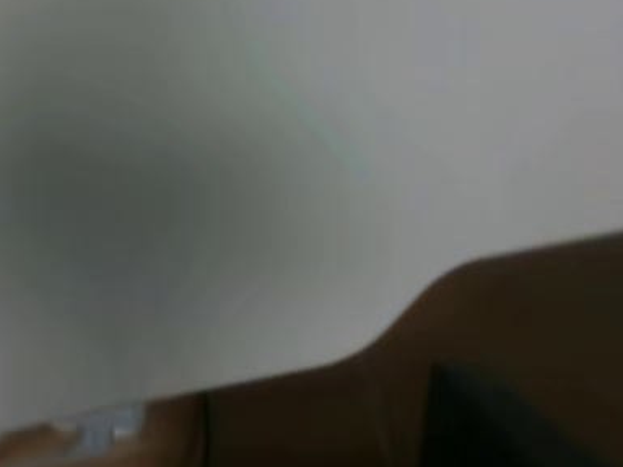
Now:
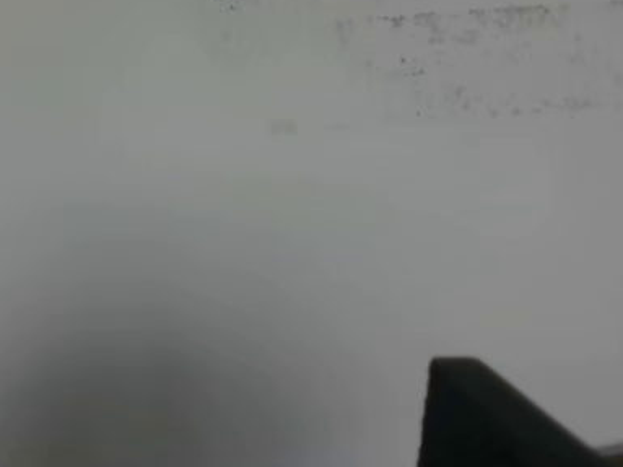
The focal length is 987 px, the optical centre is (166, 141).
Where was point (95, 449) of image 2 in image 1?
[109, 242]
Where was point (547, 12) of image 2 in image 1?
out of view
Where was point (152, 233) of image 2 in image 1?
[159, 14]
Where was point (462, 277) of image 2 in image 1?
[488, 55]
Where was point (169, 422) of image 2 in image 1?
[182, 213]
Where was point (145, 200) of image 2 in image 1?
out of view
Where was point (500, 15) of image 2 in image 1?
out of view
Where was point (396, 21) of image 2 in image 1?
out of view
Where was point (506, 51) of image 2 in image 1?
out of view
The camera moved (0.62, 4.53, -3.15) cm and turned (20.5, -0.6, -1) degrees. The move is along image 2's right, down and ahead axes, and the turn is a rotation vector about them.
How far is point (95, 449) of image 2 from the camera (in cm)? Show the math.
Match in image 1: (109, 242)
Lens distortion: small
Corrected for the turn = (109, 242) rotated by (-20.5, 0.6, 1) degrees = (109, 628)
Shift in y = 628 - 449 = 179 px
Pixels from centre = 628 - 141 = 487 px
Depth = (focal length * move down - pixels from centre * move ahead) / shift = (987 * 4.53 - 487 * (-3.15)) / 179 = (4471.11 - (-1534.05)) / 179 = 6005.16 / 179 = 33.5 cm
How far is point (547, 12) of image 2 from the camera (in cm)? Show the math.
Match in image 1: out of view, so can't triangulate
Estimated depth ~ 43.2 cm
